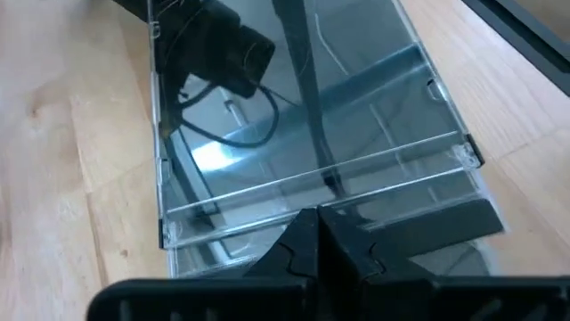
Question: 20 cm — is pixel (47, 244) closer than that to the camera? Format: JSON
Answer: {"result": true}

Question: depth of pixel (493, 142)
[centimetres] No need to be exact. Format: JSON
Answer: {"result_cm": 12}

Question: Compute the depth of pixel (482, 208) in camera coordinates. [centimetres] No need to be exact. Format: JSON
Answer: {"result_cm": 11}

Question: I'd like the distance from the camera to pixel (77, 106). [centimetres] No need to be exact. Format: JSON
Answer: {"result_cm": 18}

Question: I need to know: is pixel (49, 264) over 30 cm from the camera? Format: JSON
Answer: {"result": false}

